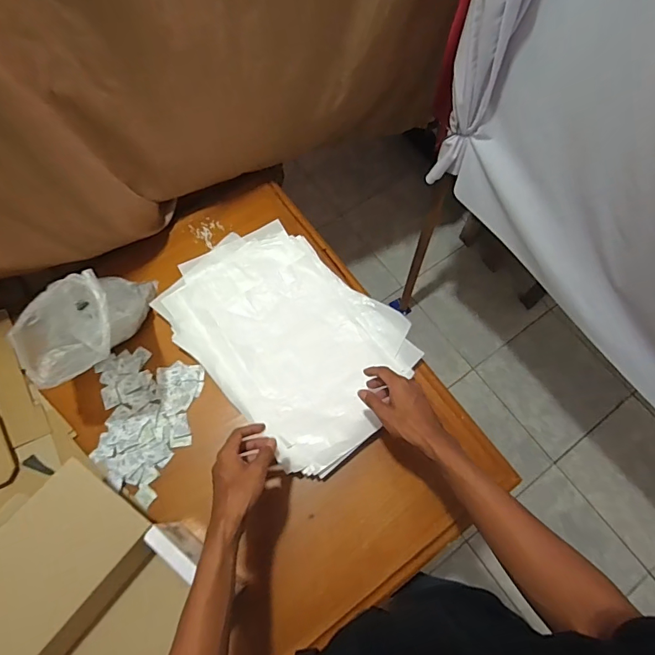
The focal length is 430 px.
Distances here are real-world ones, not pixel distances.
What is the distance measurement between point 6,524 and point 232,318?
43.0 centimetres

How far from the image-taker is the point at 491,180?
86.4 centimetres

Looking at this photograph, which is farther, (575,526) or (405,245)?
(405,245)

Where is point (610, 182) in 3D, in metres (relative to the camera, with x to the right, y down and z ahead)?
(0.450, -0.231, 0.690)

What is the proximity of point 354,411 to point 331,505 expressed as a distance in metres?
0.153

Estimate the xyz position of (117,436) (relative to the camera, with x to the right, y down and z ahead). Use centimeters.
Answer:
(-35.0, 18.1, 72.5)

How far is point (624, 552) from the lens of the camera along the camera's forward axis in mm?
1319

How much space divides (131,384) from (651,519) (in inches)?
61.55

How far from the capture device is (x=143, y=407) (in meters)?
0.744

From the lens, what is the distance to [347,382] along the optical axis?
2.430 feet

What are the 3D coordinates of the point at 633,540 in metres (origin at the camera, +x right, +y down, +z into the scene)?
(0.938, 0.653, 1.333)

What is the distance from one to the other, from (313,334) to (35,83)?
518 mm

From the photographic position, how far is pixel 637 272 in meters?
0.728

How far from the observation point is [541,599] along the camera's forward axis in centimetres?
43.1

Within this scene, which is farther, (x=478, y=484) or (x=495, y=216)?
(x=495, y=216)

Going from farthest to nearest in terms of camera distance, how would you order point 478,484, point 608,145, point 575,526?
point 575,526 → point 608,145 → point 478,484

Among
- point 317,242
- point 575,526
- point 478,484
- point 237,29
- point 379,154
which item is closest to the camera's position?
point 478,484

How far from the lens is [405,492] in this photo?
697 mm

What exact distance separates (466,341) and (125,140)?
1272 millimetres

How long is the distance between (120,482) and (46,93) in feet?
1.841

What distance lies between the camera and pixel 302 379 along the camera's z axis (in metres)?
0.755

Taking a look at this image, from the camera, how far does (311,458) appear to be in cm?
68.5

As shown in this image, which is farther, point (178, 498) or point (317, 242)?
point (317, 242)
